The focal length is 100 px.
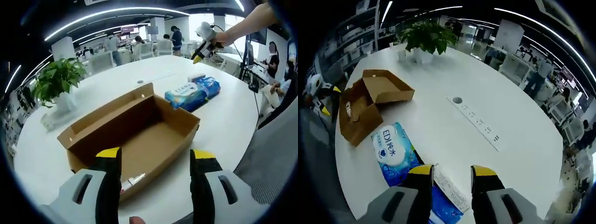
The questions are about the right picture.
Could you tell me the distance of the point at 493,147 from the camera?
29.6cm

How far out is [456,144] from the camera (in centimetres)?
28.7

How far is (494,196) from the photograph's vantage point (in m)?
0.051

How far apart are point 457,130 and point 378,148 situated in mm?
238

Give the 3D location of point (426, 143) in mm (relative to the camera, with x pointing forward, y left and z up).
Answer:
(274, 77, -68)

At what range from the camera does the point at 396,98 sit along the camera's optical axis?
11.30 inches

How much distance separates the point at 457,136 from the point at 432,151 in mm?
89

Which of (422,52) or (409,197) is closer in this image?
(409,197)

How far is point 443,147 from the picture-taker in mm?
275

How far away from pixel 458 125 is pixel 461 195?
218mm

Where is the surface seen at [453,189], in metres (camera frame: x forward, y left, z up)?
(0.161, -0.002, -0.137)

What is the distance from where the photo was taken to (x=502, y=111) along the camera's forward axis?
1.347 feet

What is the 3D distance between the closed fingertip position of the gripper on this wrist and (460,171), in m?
0.140

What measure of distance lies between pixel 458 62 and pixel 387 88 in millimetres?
575

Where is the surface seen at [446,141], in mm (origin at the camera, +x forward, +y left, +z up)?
(289, 16, -63)

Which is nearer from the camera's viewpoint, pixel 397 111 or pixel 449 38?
pixel 397 111

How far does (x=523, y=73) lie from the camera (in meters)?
1.100

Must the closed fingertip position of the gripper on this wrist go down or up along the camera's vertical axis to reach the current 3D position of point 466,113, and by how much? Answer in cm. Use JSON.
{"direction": "up", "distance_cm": 8.0}

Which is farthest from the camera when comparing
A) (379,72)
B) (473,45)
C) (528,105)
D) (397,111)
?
(473,45)

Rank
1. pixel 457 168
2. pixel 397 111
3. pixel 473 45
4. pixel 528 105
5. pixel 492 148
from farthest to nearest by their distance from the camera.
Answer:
pixel 473 45
pixel 528 105
pixel 397 111
pixel 492 148
pixel 457 168

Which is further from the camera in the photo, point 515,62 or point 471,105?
point 515,62

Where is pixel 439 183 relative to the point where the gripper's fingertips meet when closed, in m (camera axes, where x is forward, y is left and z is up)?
(0.035, 0.037, -0.068)

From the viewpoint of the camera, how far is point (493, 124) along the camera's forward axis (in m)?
0.356

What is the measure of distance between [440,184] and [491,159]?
0.180 m

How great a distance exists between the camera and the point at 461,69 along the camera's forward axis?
1.962 feet

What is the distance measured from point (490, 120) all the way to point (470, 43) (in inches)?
219.45

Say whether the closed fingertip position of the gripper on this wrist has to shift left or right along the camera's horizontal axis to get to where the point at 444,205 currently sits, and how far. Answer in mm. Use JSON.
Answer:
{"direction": "left", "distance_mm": 27}
